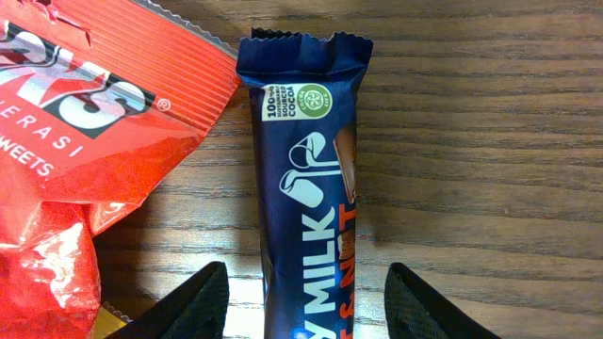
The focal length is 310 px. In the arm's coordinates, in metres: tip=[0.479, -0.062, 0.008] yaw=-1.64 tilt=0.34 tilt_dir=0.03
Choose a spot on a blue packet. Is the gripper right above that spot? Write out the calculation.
Blue packet: pixel (302, 71)
Spot straight below the gripper: (300, 278)
Error right in the picture ≈ 0.001 m
Error up in the picture ≈ 0.061 m
Picture right, in the arm's axes = (cos(yaw), sin(yaw)) = (cos(-1.64), sin(-1.64)) = (-0.069, -0.998)
Picture up, in the arm's axes = (-sin(yaw), cos(yaw)) = (0.998, -0.069)
Move = error right · picture right + error up · picture up = 0.001 · (-0.069, -0.998) + 0.061 · (0.998, -0.069) = (0.061, -0.005) m
Goal = tip + move = (0.479, -0.062) + (0.061, -0.005) = (0.540, -0.067) m
Length of the move = √(0.061² + (-0.005)²) = 0.061 m
Lined up (within 0.02 m)? 0.061 ≥ 0.02, so no
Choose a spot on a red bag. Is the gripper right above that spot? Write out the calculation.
Red bag: pixel (120, 80)
Spot straight below the gripper: (300, 278)
Error right in the picture ≈ -0.049 m
Error up in the picture ≈ 0.059 m
Picture right, in the arm's axes = (cos(yaw), sin(yaw)) = (cos(-1.64), sin(-1.64)) = (-0.069, -0.998)
Picture up, in the arm's axes = (-sin(yaw), cos(yaw)) = (0.998, -0.069)
Move = error right · picture right + error up · picture up = -0.049 · (-0.069, -0.998) + 0.059 · (0.998, -0.069) = (0.062, 0.045) m
Goal = tip + move = (0.479, -0.062) + (0.062, 0.045) = (0.541, -0.017) m
Length of the move = √(0.062² + 0.045²) = 0.077 m
Lined up (within 0.02 m)? 0.077 ≥ 0.02, so no
